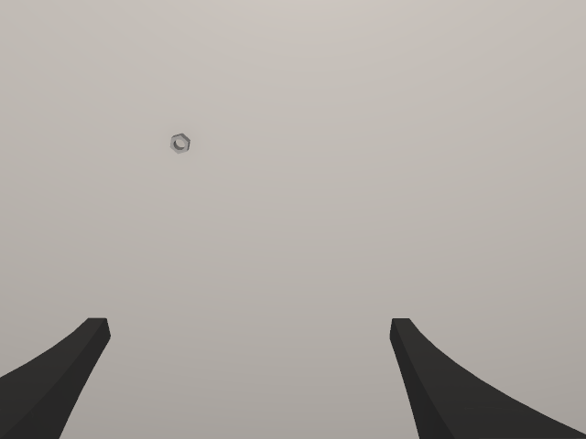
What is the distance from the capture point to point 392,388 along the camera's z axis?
430 mm

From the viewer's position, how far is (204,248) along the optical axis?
1.113 ft

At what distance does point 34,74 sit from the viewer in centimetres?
26.9

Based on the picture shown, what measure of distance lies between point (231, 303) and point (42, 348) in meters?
0.21

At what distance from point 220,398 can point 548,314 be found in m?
0.36

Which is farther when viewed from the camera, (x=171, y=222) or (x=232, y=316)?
(x=232, y=316)

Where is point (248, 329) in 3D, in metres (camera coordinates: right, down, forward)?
(-0.045, 0.111, 0.385)

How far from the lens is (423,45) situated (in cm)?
26.4

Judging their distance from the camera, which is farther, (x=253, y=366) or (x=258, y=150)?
(x=253, y=366)

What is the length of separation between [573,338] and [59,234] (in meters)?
0.51

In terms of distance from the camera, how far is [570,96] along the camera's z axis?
28.1 cm

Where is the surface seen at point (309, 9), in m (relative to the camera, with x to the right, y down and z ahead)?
(0.011, -0.138, 0.253)

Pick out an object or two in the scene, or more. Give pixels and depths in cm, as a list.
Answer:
- nut (175, 145): 29.1 cm

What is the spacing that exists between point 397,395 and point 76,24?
458mm

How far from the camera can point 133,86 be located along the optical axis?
0.899 ft

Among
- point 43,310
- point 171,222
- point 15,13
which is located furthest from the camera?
point 43,310

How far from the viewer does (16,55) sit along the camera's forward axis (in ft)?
0.86

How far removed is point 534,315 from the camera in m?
0.38
